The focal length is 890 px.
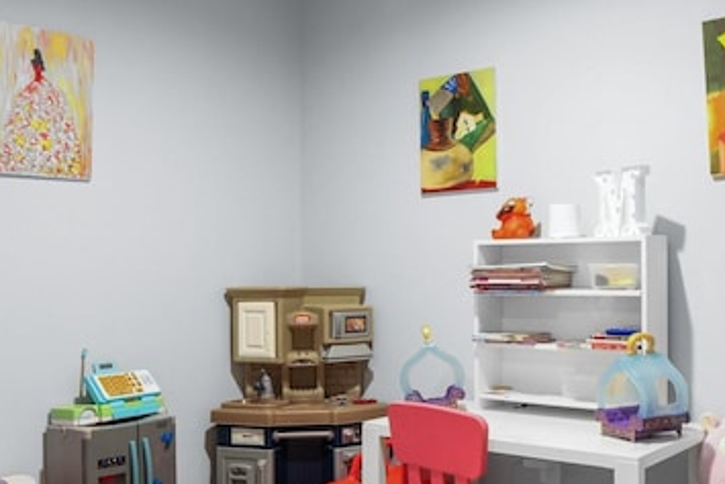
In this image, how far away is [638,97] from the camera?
335cm

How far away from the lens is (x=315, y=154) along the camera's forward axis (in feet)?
14.5

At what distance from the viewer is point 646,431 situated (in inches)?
112

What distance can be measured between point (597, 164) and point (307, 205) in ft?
5.09

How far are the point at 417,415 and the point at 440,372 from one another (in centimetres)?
98

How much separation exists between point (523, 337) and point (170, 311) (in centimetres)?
152

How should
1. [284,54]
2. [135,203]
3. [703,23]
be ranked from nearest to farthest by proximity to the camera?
[703,23] < [135,203] < [284,54]

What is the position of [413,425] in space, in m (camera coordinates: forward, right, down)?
(2.96, 0.17, 0.62)

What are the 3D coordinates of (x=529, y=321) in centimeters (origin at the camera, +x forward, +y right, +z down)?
(361, 69, 33)

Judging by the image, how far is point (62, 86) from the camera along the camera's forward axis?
3525 millimetres

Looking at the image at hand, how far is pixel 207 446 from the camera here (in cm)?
399

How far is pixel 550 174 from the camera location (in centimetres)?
358

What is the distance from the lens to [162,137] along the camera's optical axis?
388 centimetres

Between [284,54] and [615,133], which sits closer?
[615,133]

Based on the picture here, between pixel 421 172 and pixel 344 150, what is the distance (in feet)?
1.61

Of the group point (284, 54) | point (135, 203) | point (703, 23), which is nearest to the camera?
point (703, 23)

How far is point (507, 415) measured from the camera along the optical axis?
3.38 m

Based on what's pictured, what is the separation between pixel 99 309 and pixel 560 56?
2.11 m

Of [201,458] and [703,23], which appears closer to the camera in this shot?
[703,23]

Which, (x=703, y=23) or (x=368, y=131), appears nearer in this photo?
(x=703, y=23)

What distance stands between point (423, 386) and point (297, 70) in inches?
67.1

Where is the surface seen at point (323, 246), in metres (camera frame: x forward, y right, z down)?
(4.36, -0.19, 0.02)

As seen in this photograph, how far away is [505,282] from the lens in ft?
11.1
